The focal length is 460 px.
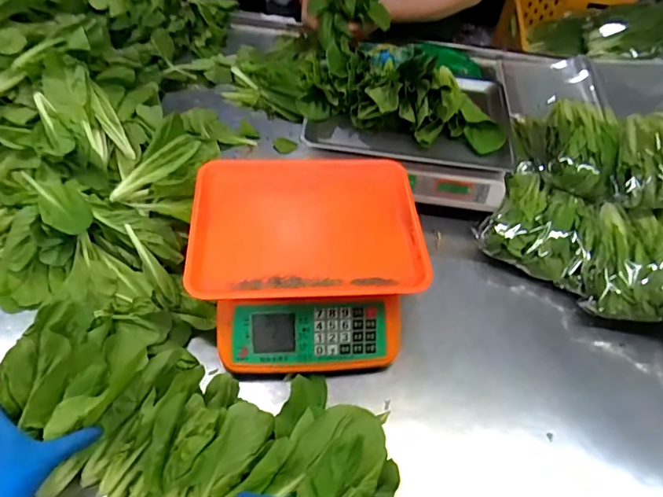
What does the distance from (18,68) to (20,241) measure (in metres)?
0.264

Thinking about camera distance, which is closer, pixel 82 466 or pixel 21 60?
pixel 82 466

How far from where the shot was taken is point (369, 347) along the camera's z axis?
0.605 meters

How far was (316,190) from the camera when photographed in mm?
674

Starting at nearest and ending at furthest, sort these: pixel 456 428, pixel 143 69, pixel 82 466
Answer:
pixel 82 466, pixel 456 428, pixel 143 69

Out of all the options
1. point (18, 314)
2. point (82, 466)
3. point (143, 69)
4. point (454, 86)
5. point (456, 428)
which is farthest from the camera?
point (143, 69)

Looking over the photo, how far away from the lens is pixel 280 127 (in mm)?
943

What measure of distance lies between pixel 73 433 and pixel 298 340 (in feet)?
0.871

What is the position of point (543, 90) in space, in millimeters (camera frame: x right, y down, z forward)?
(498, -369, 1086)

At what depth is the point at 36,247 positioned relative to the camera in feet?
2.099

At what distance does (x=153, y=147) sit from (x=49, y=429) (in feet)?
1.387

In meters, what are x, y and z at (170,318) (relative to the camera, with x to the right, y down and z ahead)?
(-0.214, 0.094, 0.617)

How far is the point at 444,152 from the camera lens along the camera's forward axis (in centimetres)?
79.8

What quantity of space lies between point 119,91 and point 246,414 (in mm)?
589

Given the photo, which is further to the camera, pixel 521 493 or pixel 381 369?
pixel 381 369

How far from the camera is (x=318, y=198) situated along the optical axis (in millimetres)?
669

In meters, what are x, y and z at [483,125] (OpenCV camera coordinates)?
(0.253, -0.205, 0.773)

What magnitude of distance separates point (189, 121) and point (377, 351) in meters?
0.561

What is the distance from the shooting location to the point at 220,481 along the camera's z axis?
0.492m

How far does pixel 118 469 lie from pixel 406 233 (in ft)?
1.442

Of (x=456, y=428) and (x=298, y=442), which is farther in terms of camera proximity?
(x=456, y=428)

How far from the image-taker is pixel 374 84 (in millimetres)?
766

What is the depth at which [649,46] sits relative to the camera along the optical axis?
116.0 cm
